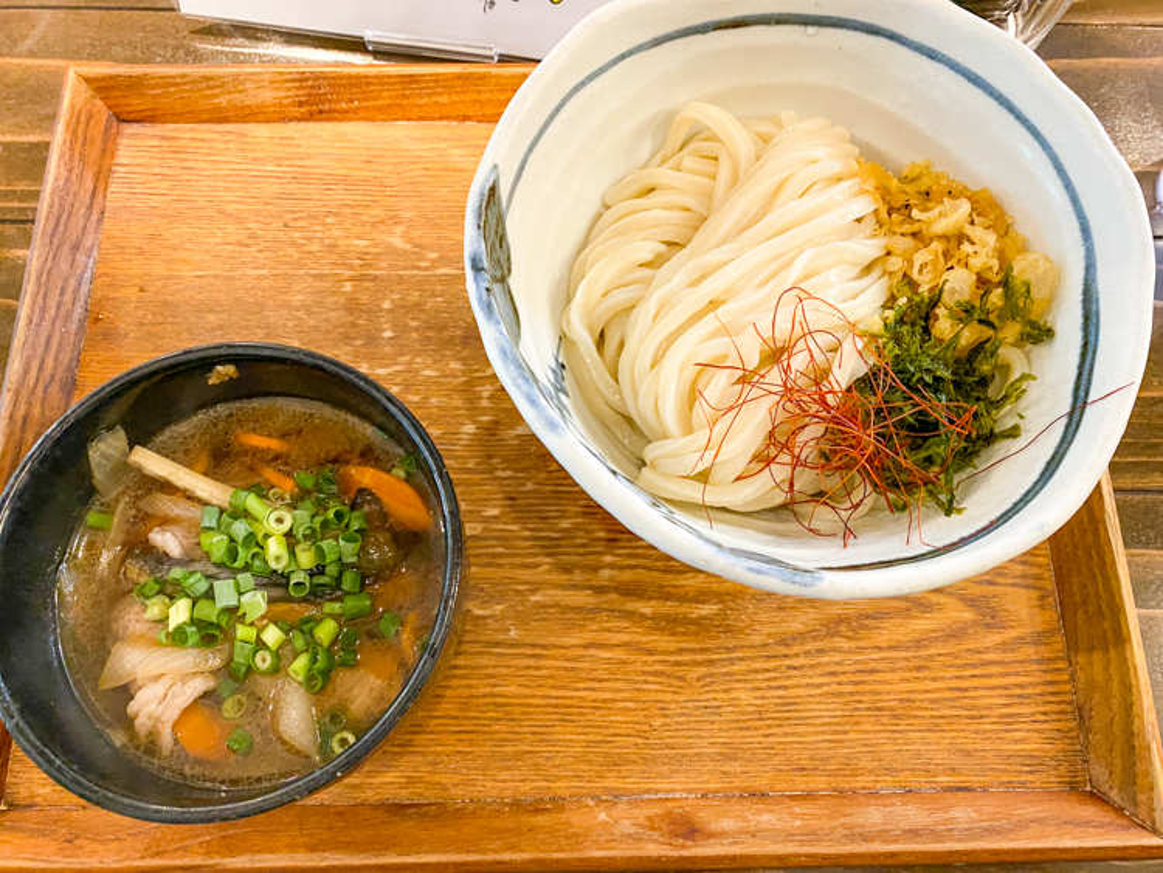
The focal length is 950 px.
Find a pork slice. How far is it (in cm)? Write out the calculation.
Pixel: (166, 706)
Opposite edges: (138, 732), (210, 673)
Apparent size = sqrt((210 - 138)^2 + (732 - 673)^2) = 93 px
Physical size ≈ 2.6 cm
Depth = focal length * physical size / apparent size = 950 * 2.6 / 93 = 26.6 cm
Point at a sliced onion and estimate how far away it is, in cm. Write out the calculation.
Pixel: (295, 718)
Opposite edges: (282, 681), (309, 757)
Apparent size = sqrt((309 - 282)^2 + (757 - 681)^2) = 81 px
Physical size ≈ 2.3 cm
Depth = focal length * physical size / apparent size = 950 * 2.3 / 81 = 27.0 cm
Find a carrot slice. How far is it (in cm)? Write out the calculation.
Pixel: (388, 495)
Opposite edges: (340, 469), (431, 521)
Apparent size = sqrt((431 - 340)^2 + (521 - 469)^2) = 105 px
Physical size ≈ 3.1 cm
Depth = focal length * physical size / apparent size = 950 * 3.1 / 105 = 28.0 cm
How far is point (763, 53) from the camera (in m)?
0.29
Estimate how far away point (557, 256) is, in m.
0.29
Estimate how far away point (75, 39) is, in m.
0.41
